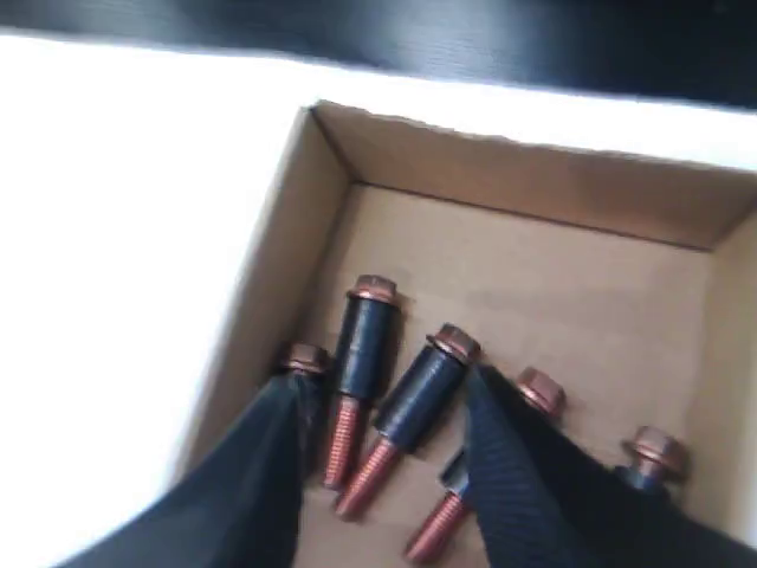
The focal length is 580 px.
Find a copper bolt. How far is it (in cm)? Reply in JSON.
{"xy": [382, 458], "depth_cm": 18.8}
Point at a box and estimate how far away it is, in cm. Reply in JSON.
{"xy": [600, 269], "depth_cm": 20.5}
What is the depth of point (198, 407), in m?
0.170
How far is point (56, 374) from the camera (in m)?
0.230
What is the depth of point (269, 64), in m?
0.258
